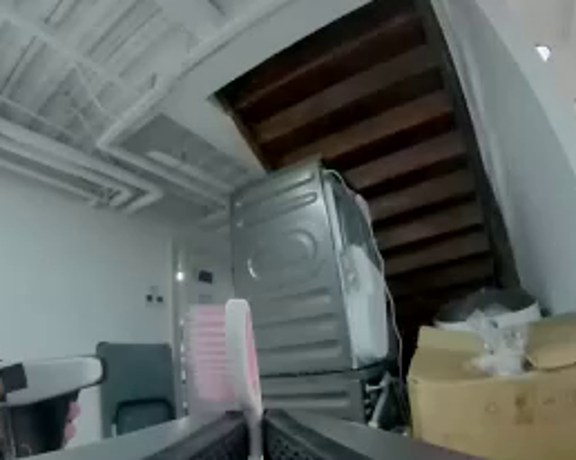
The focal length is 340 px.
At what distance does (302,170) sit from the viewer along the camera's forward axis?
136.8 centimetres

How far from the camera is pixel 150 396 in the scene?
84.22 inches

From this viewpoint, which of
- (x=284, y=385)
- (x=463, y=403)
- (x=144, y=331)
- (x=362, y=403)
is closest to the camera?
(x=463, y=403)

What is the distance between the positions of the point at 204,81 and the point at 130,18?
510 millimetres

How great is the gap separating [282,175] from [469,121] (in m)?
1.192

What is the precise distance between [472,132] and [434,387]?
1610mm

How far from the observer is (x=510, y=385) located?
61.0 cm

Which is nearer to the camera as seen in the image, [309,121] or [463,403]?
[463,403]

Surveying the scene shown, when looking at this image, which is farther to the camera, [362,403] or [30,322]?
[30,322]

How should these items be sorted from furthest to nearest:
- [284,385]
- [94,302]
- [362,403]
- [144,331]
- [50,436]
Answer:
1. [144,331]
2. [94,302]
3. [284,385]
4. [362,403]
5. [50,436]

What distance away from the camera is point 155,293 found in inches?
105.02

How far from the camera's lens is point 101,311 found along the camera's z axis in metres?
2.196

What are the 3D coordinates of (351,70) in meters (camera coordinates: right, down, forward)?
(0.361, -0.896, 1.789)

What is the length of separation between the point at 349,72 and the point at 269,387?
65.25 inches

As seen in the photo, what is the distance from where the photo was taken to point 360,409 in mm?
1025

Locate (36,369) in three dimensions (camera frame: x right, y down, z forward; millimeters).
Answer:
(-176, 98, 191)

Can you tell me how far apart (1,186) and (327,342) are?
7.451 ft

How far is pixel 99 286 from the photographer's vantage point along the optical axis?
2249mm

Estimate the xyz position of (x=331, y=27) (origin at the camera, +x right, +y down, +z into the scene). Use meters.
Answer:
(0.246, -1.109, 1.698)

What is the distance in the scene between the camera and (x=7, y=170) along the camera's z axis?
1.880m

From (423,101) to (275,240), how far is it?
1233 mm

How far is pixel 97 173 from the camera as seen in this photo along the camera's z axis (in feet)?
7.024

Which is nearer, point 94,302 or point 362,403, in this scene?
point 362,403
